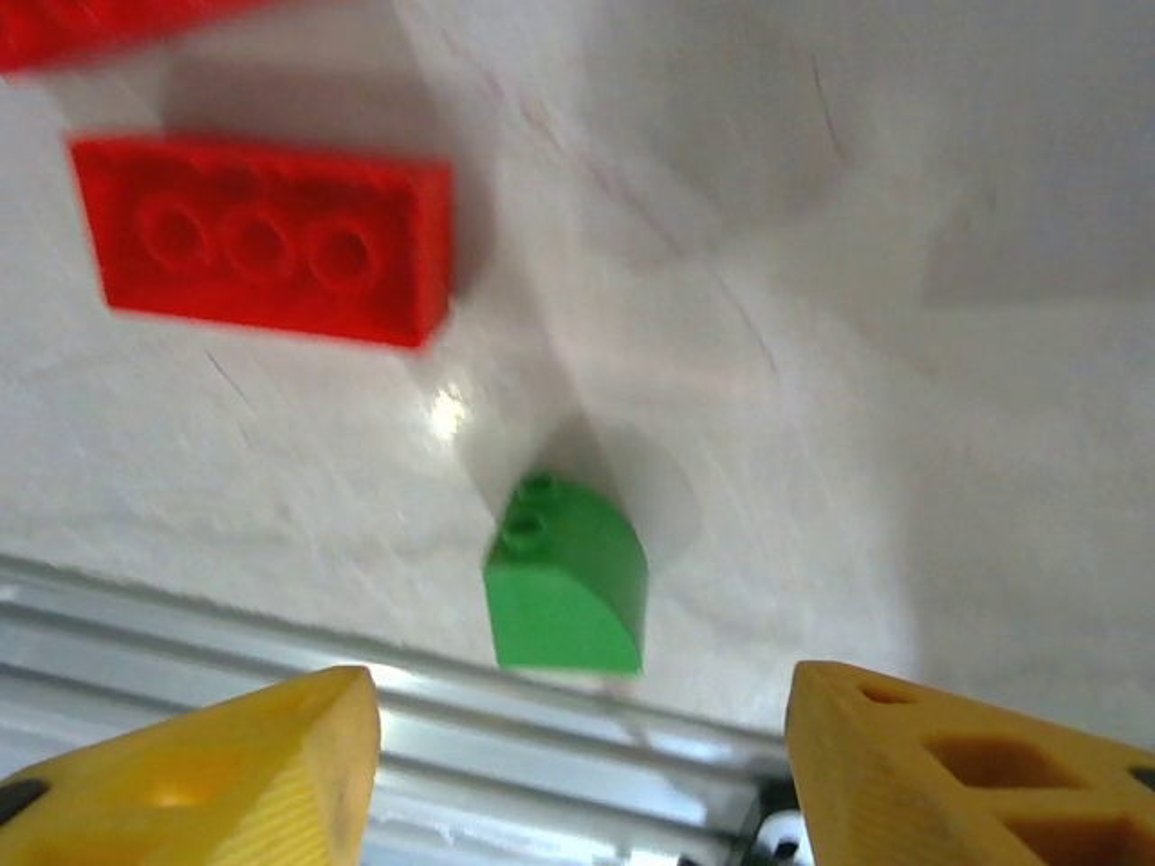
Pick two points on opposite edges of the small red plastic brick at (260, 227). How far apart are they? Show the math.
Real span ~ 3.3 cm
Opposite edges: (251, 326), (268, 146)
Apparent span = sqrt((268 - 251)**2 + (326 - 146)**2) = 181 px
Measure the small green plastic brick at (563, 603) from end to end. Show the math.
Real span ~ 4.0 cm
Opposite edges: (560, 668), (571, 484)
Apparent span = sqrt((571 - 560)**2 + (668 - 484)**2) = 184 px
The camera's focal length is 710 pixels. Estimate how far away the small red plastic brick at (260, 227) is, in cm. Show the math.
Distance = focal length * real span / apparent span = 710 * 3.3 / 181 = 12.9 cm
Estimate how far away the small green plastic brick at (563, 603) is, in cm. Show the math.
Distance = focal length * real span / apparent span = 710 * 4.0 / 184 = 15.4 cm
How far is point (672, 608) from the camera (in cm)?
18.0
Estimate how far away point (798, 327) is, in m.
0.141
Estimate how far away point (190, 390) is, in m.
0.169
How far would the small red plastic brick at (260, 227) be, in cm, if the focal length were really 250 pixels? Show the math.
Distance = focal length * real span / apparent span = 250 * 3.3 / 181 = 4.6 cm
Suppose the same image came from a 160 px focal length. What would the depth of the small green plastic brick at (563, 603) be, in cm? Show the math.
Distance = focal length * real span / apparent span = 160 * 4.0 / 184 = 3.5 cm
